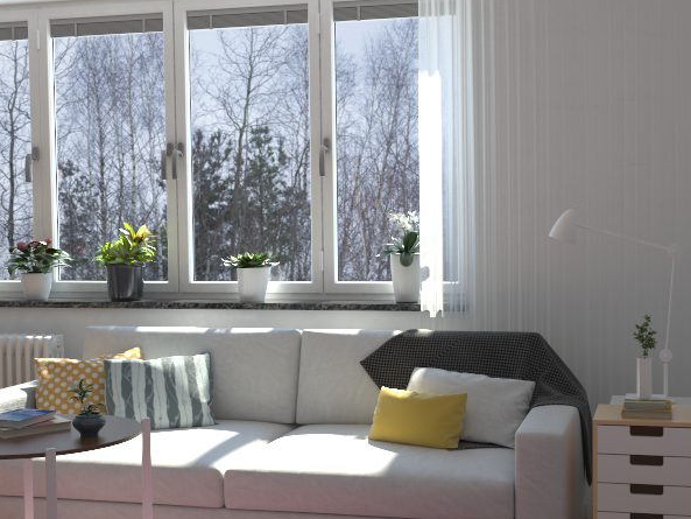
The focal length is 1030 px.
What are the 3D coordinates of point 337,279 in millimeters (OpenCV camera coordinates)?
(-38, 97, 5034)

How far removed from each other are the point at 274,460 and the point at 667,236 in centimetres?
188

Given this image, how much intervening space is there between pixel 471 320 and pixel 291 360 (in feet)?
2.63

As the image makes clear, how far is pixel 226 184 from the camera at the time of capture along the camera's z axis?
520cm

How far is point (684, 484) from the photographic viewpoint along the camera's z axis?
10.8 feet

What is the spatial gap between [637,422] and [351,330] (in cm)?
149

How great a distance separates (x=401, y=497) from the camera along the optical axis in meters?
3.53

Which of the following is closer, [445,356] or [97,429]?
[97,429]

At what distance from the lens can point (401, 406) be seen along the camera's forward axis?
12.8ft

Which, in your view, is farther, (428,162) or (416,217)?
(416,217)

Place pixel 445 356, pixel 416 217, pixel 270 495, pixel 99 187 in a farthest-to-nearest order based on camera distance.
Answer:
pixel 99 187 → pixel 416 217 → pixel 445 356 → pixel 270 495

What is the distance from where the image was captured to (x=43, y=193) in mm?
5462

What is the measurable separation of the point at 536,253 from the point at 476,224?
0.30 meters

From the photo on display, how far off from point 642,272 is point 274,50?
209 cm

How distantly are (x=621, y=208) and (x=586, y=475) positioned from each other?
1.12 meters

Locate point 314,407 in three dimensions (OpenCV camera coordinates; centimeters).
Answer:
(-13, 63, 439)

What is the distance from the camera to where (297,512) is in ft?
12.1

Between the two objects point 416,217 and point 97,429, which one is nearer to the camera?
point 97,429

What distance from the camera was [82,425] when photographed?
3.10 metres

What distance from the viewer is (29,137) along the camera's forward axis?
18.1 feet

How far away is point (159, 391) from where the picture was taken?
4.33 m

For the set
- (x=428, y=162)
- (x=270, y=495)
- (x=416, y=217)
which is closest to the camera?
(x=270, y=495)

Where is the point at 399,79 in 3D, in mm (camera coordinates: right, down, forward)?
(256, -853, 4916)
